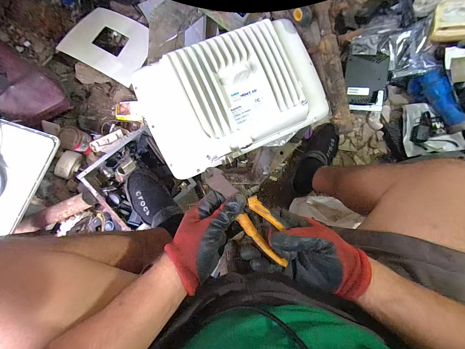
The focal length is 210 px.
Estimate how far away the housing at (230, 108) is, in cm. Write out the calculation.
Edges: (147, 127), (309, 58)
Real size ≈ 32.7 cm
Apparent size = √((309 − 147)² + (127 − 58)²) = 176 px
Distance = focal length × real size ÷ apparent size = 210 × 32.7 ÷ 176 = 39.0 cm
